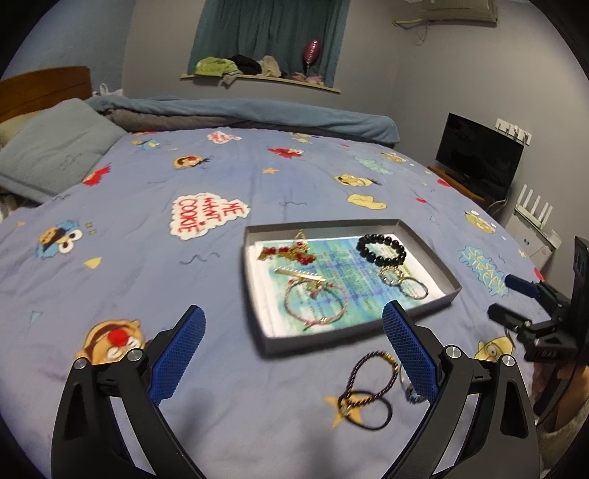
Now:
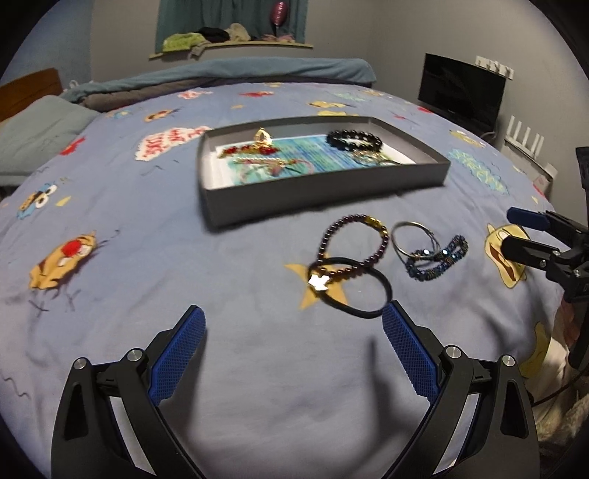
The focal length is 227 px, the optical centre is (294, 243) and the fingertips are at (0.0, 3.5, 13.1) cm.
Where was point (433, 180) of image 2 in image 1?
[443, 303]
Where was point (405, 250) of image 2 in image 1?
[407, 382]
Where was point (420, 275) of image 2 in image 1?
[414, 400]
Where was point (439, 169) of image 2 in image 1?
[451, 296]
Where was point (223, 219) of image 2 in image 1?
[275, 352]
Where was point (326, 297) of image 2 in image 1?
[348, 418]
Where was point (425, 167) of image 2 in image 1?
[439, 300]
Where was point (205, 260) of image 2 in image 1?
[262, 388]
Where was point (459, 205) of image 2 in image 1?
[459, 328]
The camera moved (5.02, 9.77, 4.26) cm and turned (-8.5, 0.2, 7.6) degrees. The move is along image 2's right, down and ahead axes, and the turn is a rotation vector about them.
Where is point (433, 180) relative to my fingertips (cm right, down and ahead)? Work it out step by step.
In image 1: (443, 303)
Lens distortion: too large to triangulate
Depth by eye ≈ 24.0 cm
Right of the camera ≈ 17.5 cm
Down from the camera ≈ -8.0 cm
From the fingertips = (right, down, depth) - fingertips = (17.5, -8.0, 24.0) - (0.0, 3.5, 13.1) = (17.5, -11.5, 10.9) cm
Between the fingers? no
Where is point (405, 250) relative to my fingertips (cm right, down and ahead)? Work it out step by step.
In image 1: (407, 382)
Lens distortion: too large to triangulate
Depth by eye ≈ 17.0 cm
Right of the camera ≈ 9.1 cm
Down from the camera ≈ 0.5 cm
From the fingertips = (right, down, depth) - fingertips = (9.1, 0.5, 17.0) - (0.0, 3.5, 13.1) = (9.1, -3.0, 3.9) cm
Between the fingers? no
